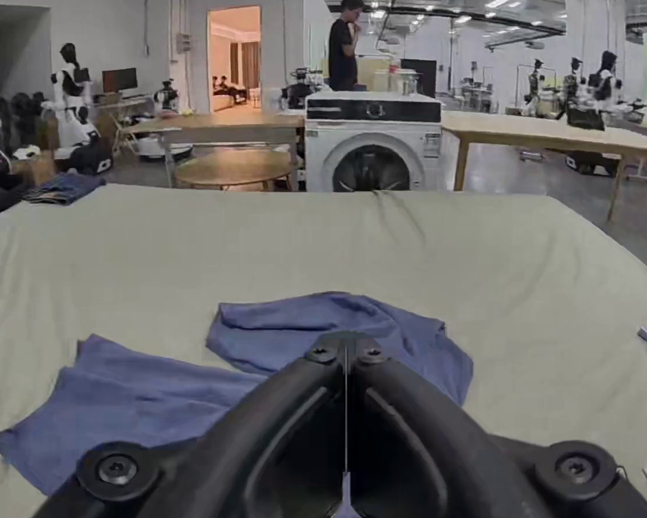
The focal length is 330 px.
shirt (x, y) = (151, 396)
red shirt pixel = can't see any red shirt
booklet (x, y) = booklet not visible
